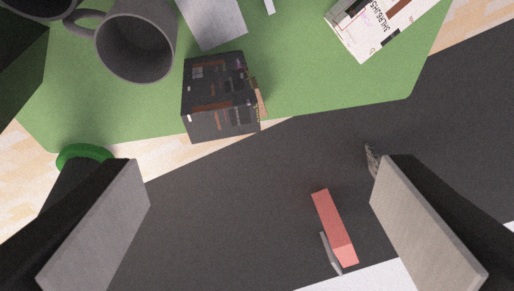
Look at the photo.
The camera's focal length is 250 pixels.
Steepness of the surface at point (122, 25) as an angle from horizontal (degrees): 0
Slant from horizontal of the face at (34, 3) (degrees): 90
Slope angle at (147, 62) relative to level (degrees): 90
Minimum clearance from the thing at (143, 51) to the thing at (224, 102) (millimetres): 26
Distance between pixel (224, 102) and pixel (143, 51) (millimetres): 148
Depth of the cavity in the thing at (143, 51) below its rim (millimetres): 86
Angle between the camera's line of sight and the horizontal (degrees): 44
